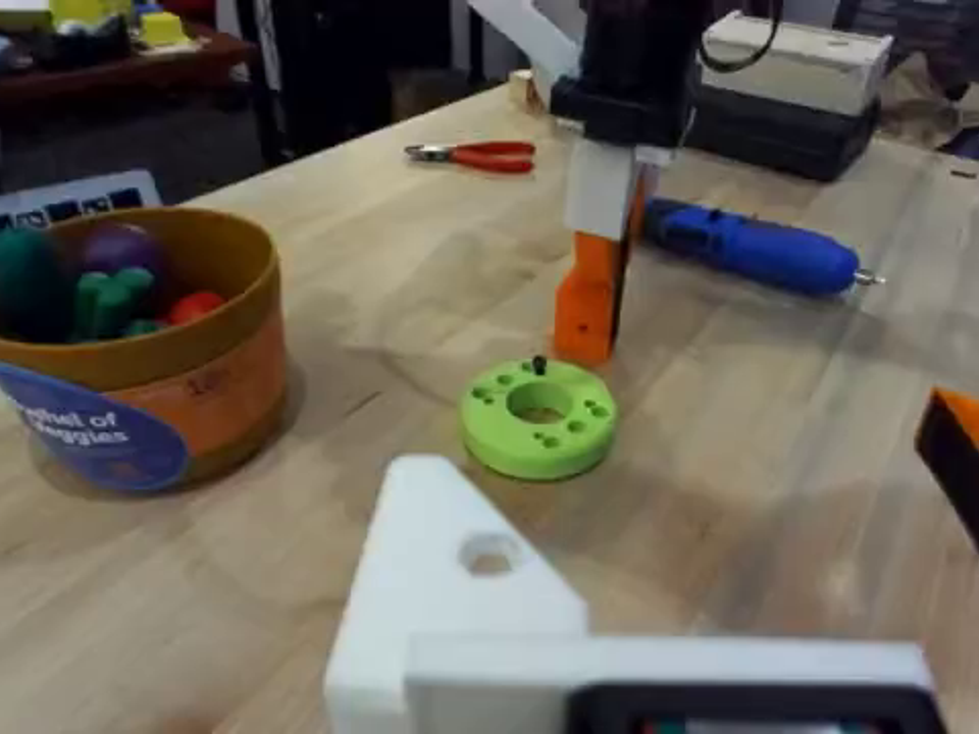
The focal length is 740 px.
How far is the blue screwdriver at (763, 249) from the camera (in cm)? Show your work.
True span ≈ 4.5 cm
Opposite edges: (756, 279), (770, 222)
Span in pixels = √((770 - 756)² + (279 - 222)²) = 59 px
Depth = focal length × true span / span in pixels = 740 × 4.5 / 59 = 56.4 cm
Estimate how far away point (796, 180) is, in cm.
78.1
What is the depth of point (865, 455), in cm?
43.5
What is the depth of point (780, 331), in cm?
53.9
